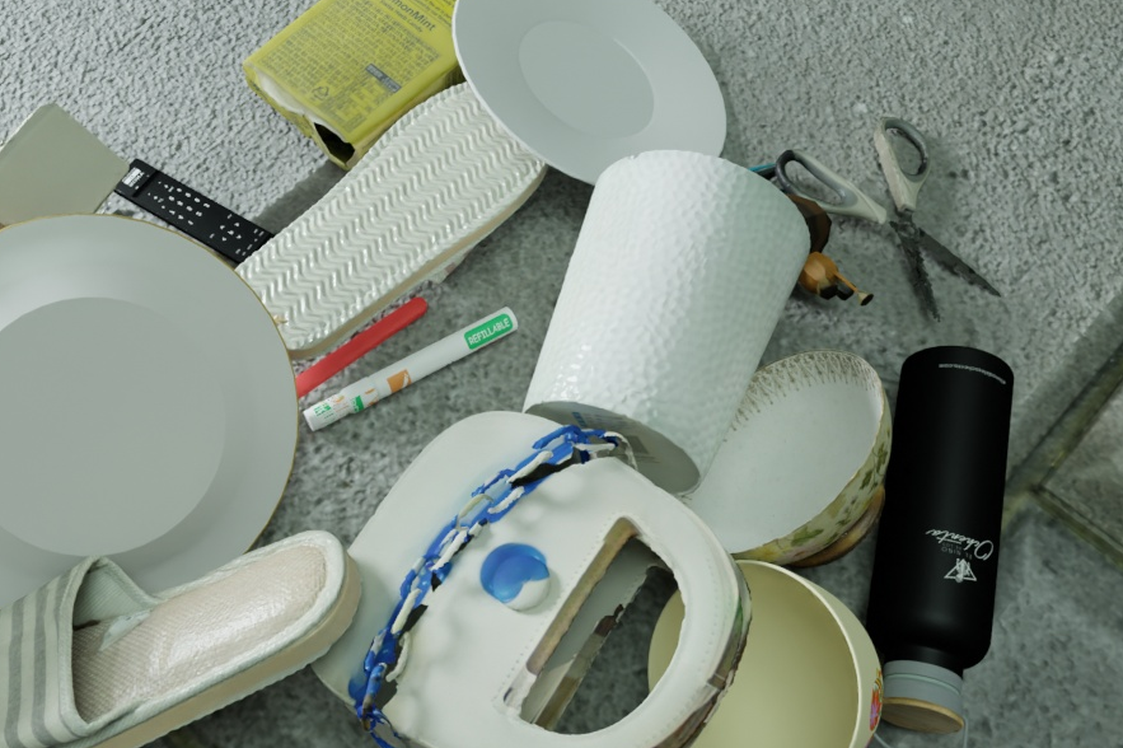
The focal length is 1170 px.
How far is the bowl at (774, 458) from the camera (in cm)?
64.2
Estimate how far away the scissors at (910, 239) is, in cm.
77.0
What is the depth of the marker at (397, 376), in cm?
72.7
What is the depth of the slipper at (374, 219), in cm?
76.1
